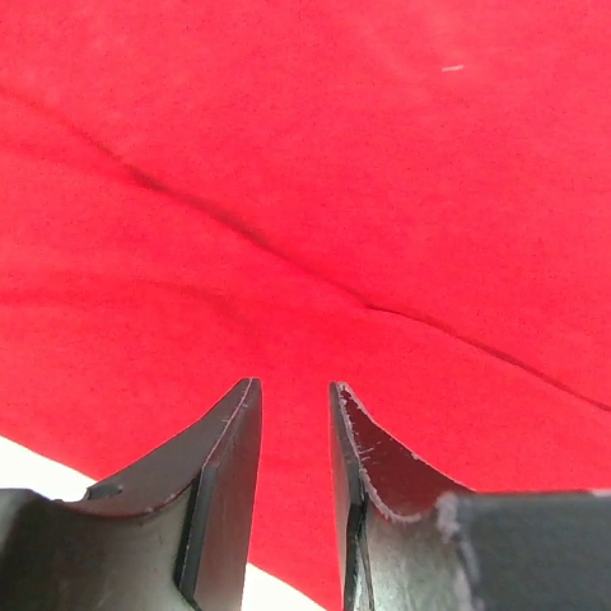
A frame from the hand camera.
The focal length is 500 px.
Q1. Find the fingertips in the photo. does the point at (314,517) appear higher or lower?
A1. lower

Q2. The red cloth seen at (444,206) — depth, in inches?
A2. 7.7 inches

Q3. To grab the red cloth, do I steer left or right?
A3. right

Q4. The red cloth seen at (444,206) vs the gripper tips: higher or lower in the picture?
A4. higher

